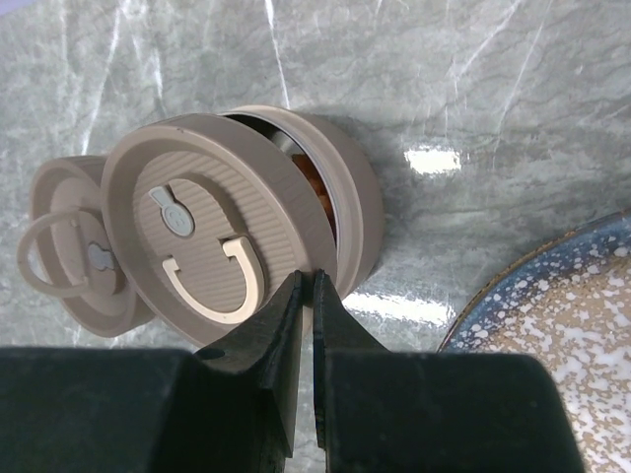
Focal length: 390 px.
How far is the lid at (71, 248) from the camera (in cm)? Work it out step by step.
Physical size ~ 11.4 cm
Edges: (46, 163), (98, 334)
Size in the image = sqrt((98 - 46)**2 + (334 - 163)**2) = 179 px
Distance = focal length * physical size / size in the image = 390 * 11.4 / 179 = 24.8 cm
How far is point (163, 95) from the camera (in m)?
0.269
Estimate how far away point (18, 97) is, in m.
0.357
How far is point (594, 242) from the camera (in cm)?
15.0
